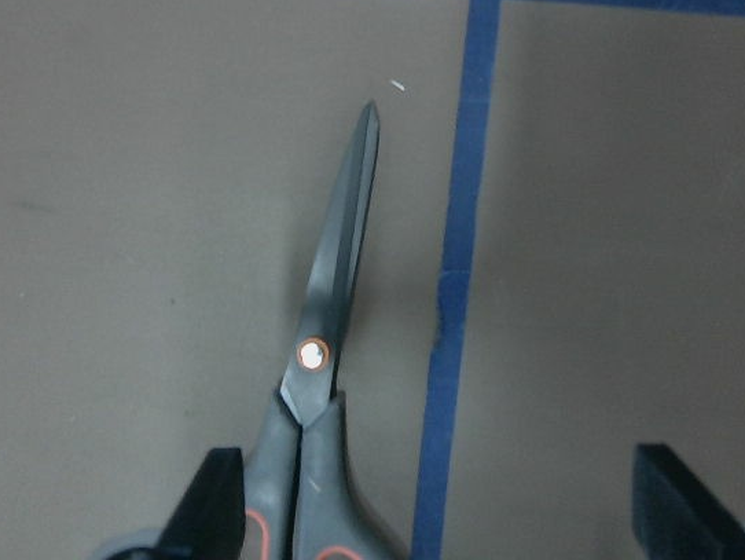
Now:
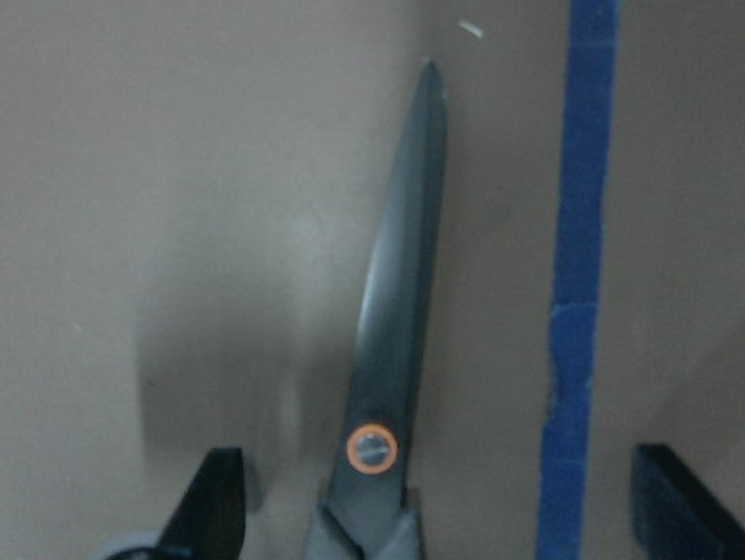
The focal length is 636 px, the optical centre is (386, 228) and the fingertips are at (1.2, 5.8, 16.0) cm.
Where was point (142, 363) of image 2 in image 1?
[169, 288]
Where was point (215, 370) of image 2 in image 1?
[217, 297]
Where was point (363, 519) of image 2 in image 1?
[304, 403]
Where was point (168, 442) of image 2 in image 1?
[182, 344]
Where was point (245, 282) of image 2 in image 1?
[242, 239]
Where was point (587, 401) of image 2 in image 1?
[461, 338]
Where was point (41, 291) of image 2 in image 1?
[109, 233]
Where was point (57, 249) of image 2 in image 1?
[122, 206]
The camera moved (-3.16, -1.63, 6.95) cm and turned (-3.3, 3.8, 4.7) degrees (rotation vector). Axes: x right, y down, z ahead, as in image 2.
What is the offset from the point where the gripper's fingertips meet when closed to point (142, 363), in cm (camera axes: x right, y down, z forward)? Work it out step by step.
Same point in image 1: (169, 288)
Lens distortion: small
Corrected for the turn = (169, 288) rotated by (3.3, -3.8, -4.7) degrees = (126, 272)
Shift in y = 272 - 363 = -91 px
Pixels from centre = 272 - 228 = 44 px
Depth = (focal length * move down - pixels from centre * move ahead) / shift = (636 * (-1.63) - 44 * 6.95) / (-91) = (-1036.68 - 305.8) / (-91) = -1342.48 / (-91) = 14.8 cm
Right of the camera = (x - centre x) * depth / focal length = (142 - 386) * 14.8 / 636 = -5.7 cm
Down from the camera = (y - centre y) * depth / focal length = (363 - 228) * 14.8 / 636 = 3.1 cm
Offset = (right, down, depth) - fingertips = (-5.7, 3.1, 14.8) - (1.2, 5.8, 16.0) = (-6.9, -2.7, -1.2) cm
If I closed now, would that point be between the fingertips? no
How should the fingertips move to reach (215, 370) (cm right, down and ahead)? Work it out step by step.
Same point in image 1: (217, 297)
Lens distortion: small
Corrected for the turn = (217, 297) rotated by (3.3, -3.8, -4.7) degrees = (177, 277)
Shift in y = 277 - 370 = -93 px
Pixels from centre = 277 - 228 = 49 px
Depth = (focal length * move down - pixels from centre * move ahead) / shift = (636 * (-1.63) - 49 * 6.95) / (-93) = (-1036.68 - 340.55) / (-93) = -1377.23 / (-93) = 14.8 cm
Right of the camera = (x - centre x) * depth / focal length = (215 - 386) * 14.8 / 636 = -4.0 cm
Down from the camera = (y - centre y) * depth / focal length = (370 - 228) * 14.8 / 636 = 3.3 cm
Offset = (right, down, depth) - fingertips = (-4.0, 3.3, 14.8) - (1.2, 5.8, 16.0) = (-5.2, -2.5, -1.2) cm
If I closed now, would that point be between the fingertips? no
